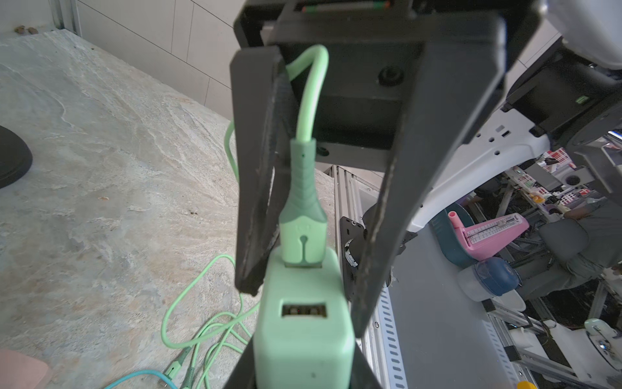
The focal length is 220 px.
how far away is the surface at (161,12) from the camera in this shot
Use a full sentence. As far as I can tell, the surface at (161,12) is 476 mm from the camera.
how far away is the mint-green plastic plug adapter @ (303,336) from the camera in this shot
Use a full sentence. As far as I can tell, the mint-green plastic plug adapter @ (303,336) is 56 mm from the camera.
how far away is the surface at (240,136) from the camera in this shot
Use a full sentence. As far as I can tell, the surface at (240,136) is 79 mm from the camera.
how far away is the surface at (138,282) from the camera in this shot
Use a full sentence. As far as I can tell, the surface at (138,282) is 268 mm from the camera.
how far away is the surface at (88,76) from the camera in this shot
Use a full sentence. As far as I can tell, the surface at (88,76) is 420 mm from the camera.
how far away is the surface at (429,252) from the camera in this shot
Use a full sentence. As far as I can tell, the surface at (429,252) is 650 mm from the camera.
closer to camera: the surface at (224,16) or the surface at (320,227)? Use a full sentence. Comparing the surface at (224,16) and the surface at (320,227), the smaller distance from the camera belongs to the surface at (320,227).
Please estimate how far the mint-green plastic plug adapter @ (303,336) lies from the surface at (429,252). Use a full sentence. Measured in 3D, the distance from the mint-green plastic plug adapter @ (303,336) to the surface at (429,252) is 714 mm.
